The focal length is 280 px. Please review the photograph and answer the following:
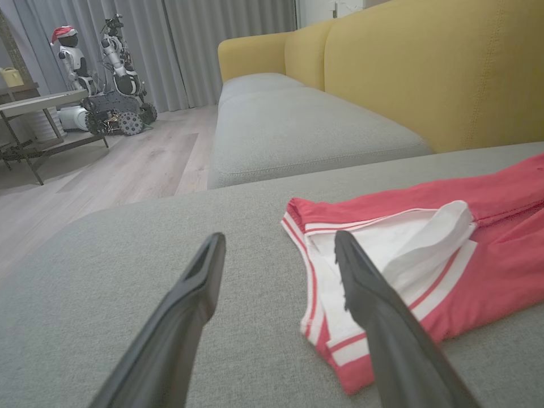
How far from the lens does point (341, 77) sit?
1.326 metres

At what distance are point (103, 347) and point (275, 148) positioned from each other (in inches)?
21.72

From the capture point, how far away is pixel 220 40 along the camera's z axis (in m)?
3.324

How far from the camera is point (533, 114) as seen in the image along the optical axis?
2.000 ft

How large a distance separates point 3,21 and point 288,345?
3772mm

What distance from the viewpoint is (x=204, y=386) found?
0.621 ft

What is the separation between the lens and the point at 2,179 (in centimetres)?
189.5

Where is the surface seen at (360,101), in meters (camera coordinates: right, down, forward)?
(0.365, -0.424, 1.158)

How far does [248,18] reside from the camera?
326.5cm

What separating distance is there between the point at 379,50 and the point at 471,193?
845 millimetres

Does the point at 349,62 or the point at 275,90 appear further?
the point at 275,90

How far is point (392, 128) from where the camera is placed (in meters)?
0.757

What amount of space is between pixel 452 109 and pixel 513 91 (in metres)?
0.119

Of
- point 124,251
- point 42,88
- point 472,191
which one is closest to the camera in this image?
point 472,191

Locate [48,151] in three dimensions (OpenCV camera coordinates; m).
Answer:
(-1.696, -0.403, 2.108)

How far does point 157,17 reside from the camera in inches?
123.73

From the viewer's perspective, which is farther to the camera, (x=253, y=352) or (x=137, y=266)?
(x=137, y=266)

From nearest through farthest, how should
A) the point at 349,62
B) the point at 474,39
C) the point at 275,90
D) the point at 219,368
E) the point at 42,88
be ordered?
the point at 219,368 → the point at 474,39 → the point at 349,62 → the point at 275,90 → the point at 42,88

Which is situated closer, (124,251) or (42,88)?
(124,251)

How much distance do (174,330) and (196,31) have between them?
386.6cm

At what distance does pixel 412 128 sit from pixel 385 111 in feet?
0.584

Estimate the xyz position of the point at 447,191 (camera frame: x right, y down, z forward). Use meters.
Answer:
(0.196, -0.014, 0.305)

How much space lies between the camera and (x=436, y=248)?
0.229 m
